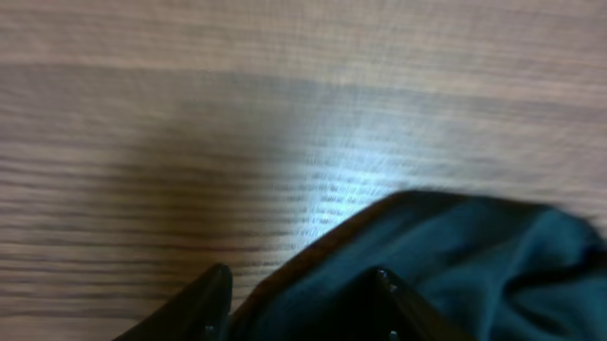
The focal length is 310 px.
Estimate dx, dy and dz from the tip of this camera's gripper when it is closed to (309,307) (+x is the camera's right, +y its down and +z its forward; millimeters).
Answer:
(3, 15, 15)

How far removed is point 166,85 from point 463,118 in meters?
0.12

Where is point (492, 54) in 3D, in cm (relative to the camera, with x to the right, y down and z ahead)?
(8.1, -5.0, 13.1)

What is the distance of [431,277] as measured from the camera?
11.6 cm

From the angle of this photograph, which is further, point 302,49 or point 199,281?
point 302,49

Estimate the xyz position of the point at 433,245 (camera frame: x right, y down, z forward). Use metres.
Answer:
(0.049, 0.028, 0.117)

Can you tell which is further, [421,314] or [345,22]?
[345,22]

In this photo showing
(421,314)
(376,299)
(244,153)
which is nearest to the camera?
(421,314)

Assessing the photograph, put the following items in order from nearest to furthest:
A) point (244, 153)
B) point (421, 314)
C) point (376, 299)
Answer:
1. point (421, 314)
2. point (376, 299)
3. point (244, 153)

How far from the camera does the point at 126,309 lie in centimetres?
10.5

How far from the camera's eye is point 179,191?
0.11 meters

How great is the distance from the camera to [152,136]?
0.368 ft

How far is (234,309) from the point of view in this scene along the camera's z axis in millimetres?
109

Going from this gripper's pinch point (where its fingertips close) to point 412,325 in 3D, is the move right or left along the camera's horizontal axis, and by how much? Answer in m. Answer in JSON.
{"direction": "right", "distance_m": 0.023}

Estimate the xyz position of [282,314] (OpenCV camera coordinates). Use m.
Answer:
(-0.008, 0.051, 0.109)

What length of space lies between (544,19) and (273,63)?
0.12 m

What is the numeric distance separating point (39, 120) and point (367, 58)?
0.12 metres

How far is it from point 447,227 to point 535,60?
86mm

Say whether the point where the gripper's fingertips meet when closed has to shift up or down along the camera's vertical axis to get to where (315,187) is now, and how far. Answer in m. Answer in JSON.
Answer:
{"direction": "up", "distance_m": 0.028}

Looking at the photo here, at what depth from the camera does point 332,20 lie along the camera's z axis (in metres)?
0.12

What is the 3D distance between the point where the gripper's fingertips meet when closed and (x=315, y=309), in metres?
0.02

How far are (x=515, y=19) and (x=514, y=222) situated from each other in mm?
89

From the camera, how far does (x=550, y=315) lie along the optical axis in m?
0.12

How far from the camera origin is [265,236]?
0.369 feet

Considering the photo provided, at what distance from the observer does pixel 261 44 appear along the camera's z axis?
121 mm

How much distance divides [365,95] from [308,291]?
3.07 inches
